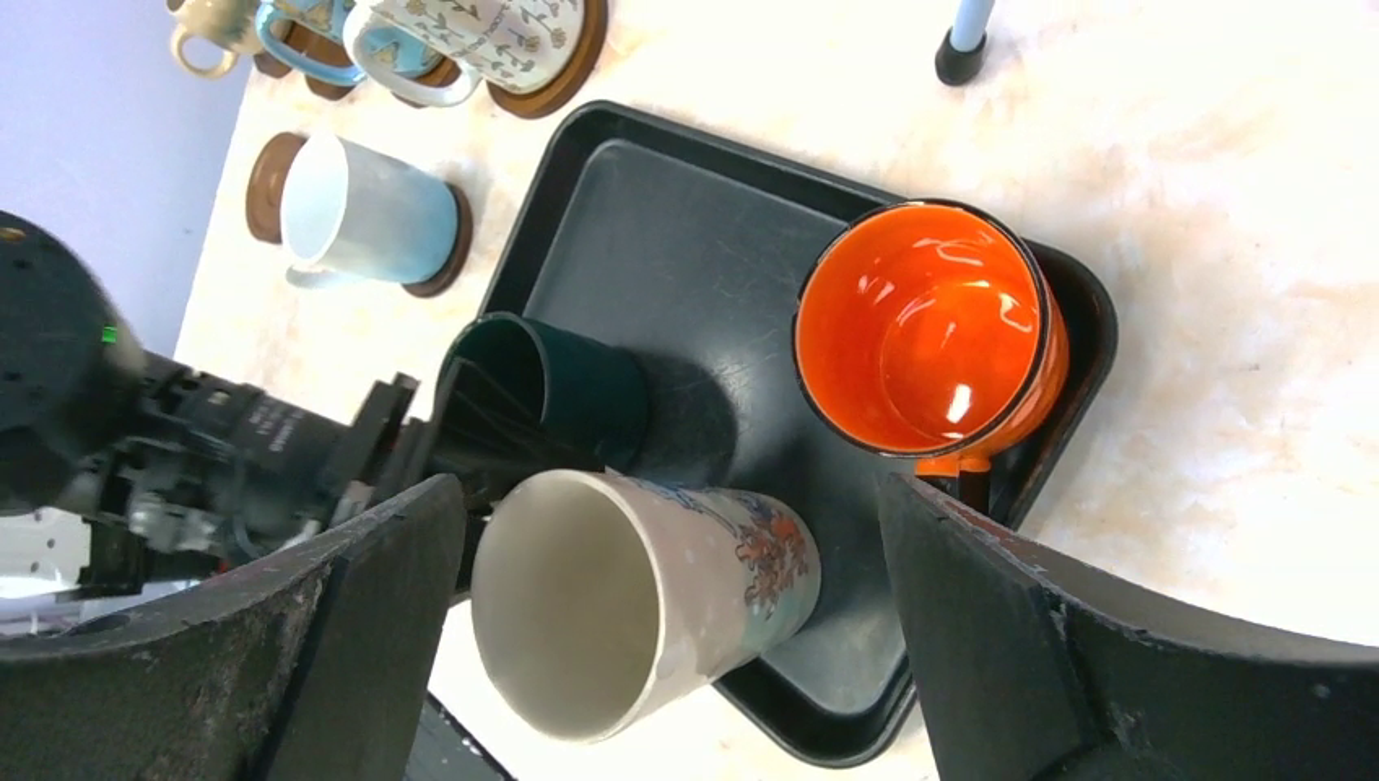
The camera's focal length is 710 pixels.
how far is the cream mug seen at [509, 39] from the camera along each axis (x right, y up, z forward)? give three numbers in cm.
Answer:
-11.0, 21.7, 42.6
